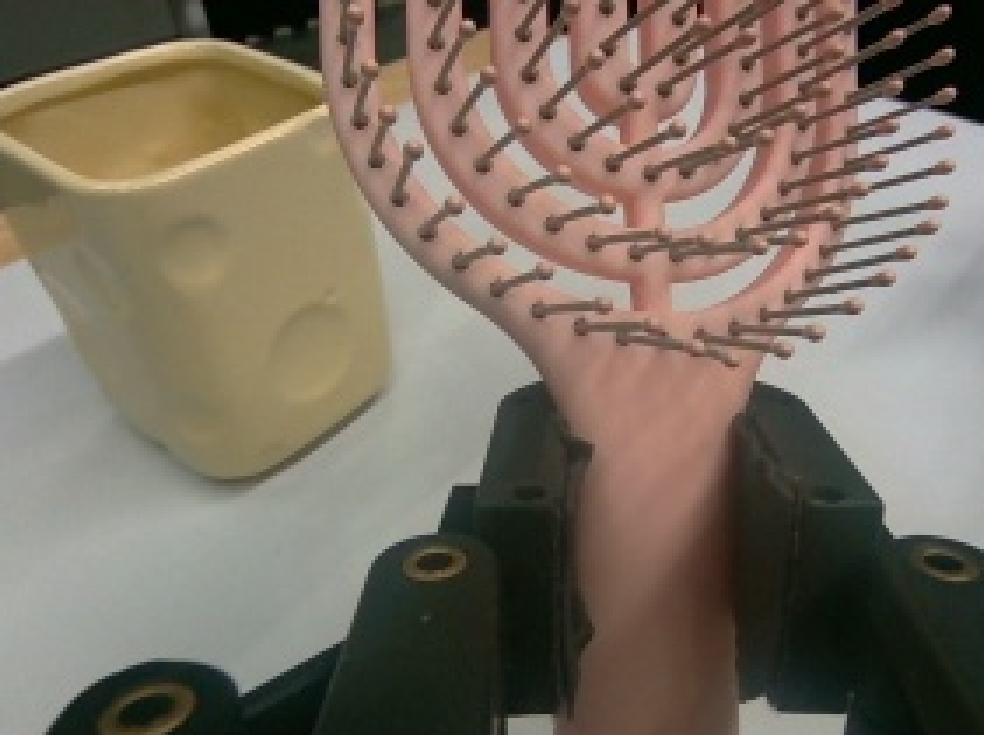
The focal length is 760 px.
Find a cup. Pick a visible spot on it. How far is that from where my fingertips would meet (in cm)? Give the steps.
Where the fingertips would meet: pixel (639, 471), depth ≈ 11.4 cm
Cup: pixel (222, 376), depth ≈ 21.6 cm
Forward = object depth − fingertip depth = 21.6 − 11.4 = 10.2 cm
Right of the fingertips ≈ -11.0 cm
Down from the fingertips ≈ -2.0 cm
Total distance = √(forward² + right² + down²) = √(10.2² + (-11.0)² + (-2.0)²) = 15.1 cm
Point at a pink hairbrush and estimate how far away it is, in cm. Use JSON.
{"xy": [576, 169], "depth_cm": 8.2}
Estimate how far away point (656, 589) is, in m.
0.087
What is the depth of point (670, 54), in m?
0.081
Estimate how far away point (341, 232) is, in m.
0.226
